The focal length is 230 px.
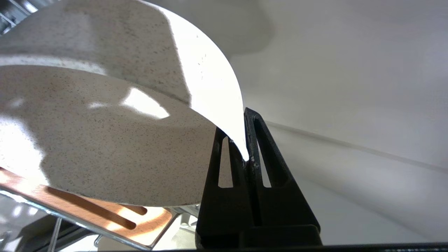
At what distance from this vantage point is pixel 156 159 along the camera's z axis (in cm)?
17.3

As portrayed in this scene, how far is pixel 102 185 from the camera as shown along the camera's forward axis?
6.21 inches

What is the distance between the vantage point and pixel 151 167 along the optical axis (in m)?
0.17

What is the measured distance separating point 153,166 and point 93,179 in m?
0.04

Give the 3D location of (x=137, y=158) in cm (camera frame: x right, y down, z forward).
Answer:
(-6.4, 2.2, 17.1)

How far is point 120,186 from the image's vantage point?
6.40 inches

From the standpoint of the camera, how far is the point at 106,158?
16.3 cm

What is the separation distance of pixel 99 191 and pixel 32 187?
77 millimetres

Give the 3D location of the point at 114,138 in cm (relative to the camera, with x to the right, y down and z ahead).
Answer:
(-8.0, 0.8, 16.6)

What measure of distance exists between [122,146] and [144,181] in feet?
0.10

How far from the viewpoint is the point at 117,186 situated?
16.2 centimetres

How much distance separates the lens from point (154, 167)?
0.563 ft

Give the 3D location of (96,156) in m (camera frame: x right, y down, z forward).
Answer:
(-0.090, 0.020, 0.160)

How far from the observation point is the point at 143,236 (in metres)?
0.23

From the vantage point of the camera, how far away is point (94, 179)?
6.16 inches
